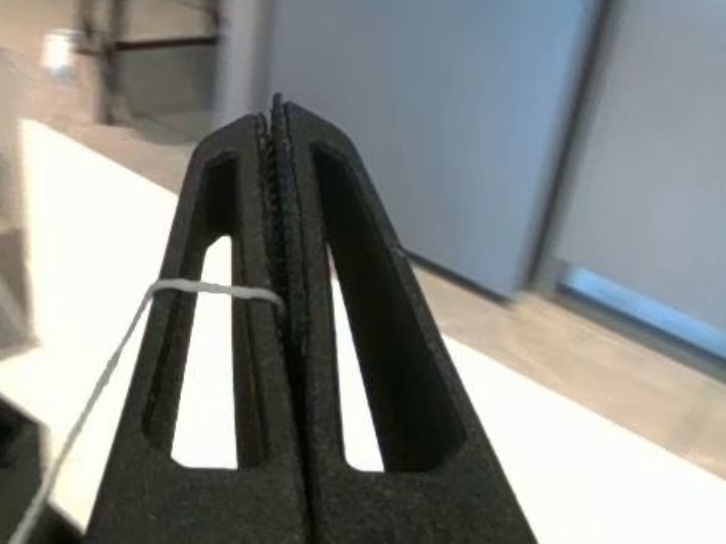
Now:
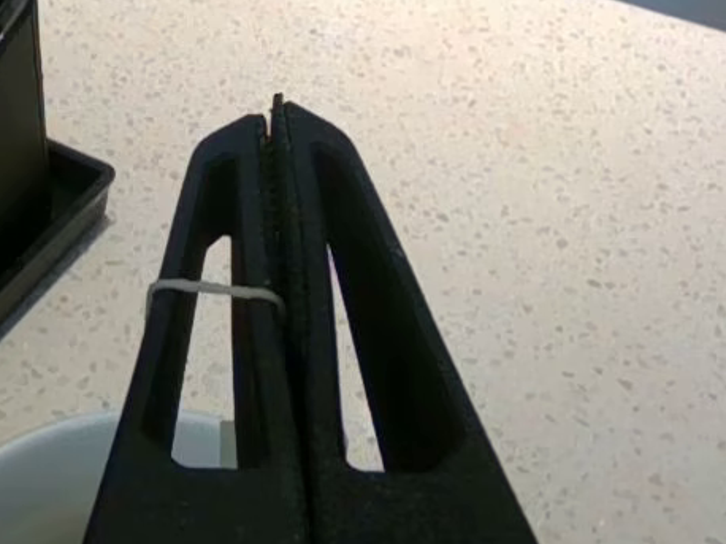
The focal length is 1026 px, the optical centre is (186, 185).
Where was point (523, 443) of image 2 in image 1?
out of view
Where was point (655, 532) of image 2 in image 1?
out of view
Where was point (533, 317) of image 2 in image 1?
out of view
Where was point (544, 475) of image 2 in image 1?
out of view
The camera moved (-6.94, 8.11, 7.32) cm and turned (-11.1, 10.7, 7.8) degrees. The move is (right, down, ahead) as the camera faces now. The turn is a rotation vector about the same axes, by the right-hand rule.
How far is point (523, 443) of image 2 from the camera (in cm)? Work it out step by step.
Same point in image 1: out of view, so can't triangulate
Depth by eye ≈ 29.2 cm
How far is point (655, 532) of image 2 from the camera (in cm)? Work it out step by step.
Same point in image 1: out of view, so can't triangulate
Depth by eye ≈ 27.3 cm
